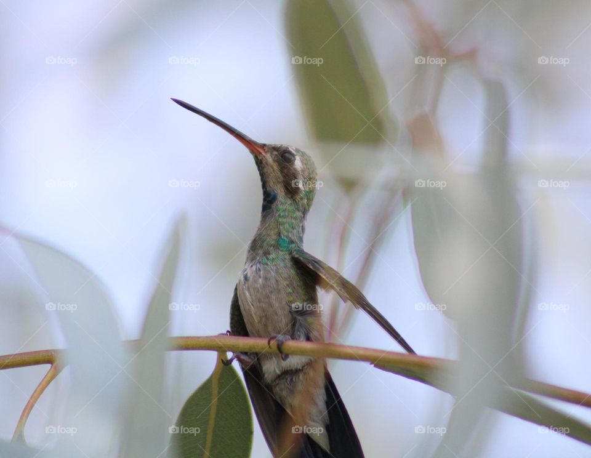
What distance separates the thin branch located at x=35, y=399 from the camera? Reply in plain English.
The distance between the lens and the thin branch located at x=35, y=399 is 21 cm.
